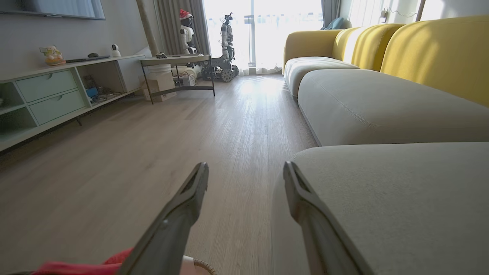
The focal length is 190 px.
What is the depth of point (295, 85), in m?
1.747
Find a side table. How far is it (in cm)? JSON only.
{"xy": [175, 60], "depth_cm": 194.9}
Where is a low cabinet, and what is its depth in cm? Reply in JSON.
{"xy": [49, 95], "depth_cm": 130.1}
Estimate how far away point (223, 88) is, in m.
2.782
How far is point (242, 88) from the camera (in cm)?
270.7
